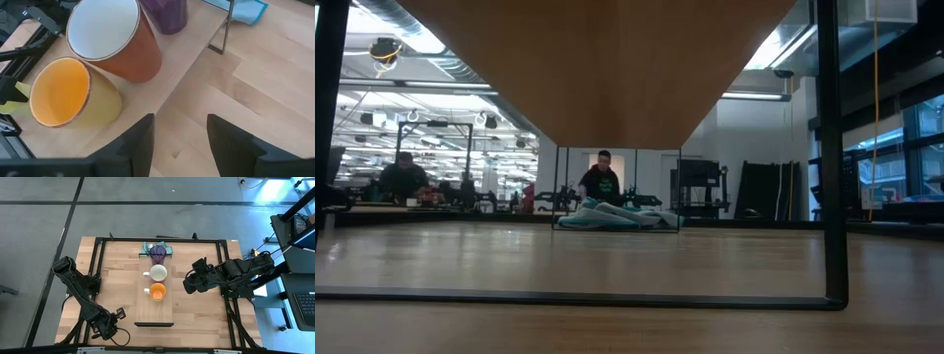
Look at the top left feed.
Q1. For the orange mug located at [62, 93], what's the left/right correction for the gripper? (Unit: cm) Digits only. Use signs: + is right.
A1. -15.9

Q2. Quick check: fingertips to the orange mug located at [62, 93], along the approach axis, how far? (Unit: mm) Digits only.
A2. 128

